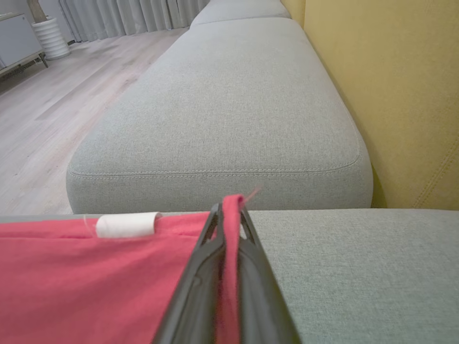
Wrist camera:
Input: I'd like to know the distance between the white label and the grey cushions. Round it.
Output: approx. 32 cm
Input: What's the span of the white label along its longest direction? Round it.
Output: approx. 5 cm
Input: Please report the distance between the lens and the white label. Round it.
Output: approx. 19 cm
